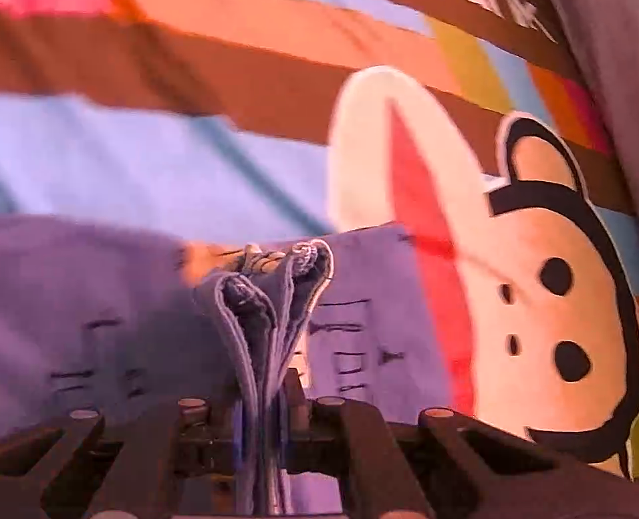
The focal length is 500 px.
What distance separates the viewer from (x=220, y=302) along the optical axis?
14.6 cm

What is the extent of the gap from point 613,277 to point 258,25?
1.224 ft

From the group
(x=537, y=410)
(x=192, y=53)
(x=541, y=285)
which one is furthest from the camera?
(x=541, y=285)

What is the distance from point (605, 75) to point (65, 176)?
19.64 inches

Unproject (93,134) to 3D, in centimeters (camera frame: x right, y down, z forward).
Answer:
(-11.3, -6.4, 22.8)

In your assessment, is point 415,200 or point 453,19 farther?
point 453,19

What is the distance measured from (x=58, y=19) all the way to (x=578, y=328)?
0.430 metres

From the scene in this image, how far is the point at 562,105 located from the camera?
454mm

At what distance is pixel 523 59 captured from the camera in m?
0.446

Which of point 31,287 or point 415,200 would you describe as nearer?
point 31,287

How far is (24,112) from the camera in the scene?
21.1 centimetres

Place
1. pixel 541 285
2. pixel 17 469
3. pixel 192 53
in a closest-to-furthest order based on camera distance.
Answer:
pixel 17 469
pixel 192 53
pixel 541 285

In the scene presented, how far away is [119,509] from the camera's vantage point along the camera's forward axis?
59mm

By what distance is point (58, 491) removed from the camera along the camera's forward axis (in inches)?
2.52

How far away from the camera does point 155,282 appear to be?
21.0 centimetres

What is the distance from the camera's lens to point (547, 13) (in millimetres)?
504

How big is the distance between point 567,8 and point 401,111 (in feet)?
1.026

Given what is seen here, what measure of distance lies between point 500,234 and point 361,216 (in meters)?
0.121

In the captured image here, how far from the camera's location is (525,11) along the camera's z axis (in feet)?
1.594

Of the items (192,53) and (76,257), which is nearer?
(76,257)

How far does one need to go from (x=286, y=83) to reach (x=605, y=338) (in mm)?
333

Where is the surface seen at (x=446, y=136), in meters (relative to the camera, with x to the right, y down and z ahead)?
(0.095, -0.089, 0.350)

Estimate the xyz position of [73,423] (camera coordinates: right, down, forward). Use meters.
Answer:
(-0.045, 0.031, 0.081)
